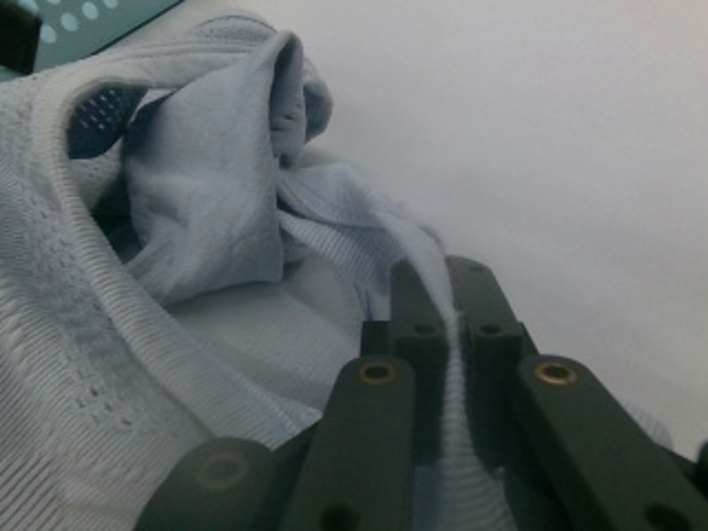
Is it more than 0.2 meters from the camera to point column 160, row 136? No
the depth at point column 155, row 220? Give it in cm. 15.2
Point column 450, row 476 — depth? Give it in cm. 7.6
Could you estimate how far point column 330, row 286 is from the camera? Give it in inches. 6.5
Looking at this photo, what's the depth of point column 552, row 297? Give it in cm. 14.8
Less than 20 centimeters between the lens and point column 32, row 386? Yes
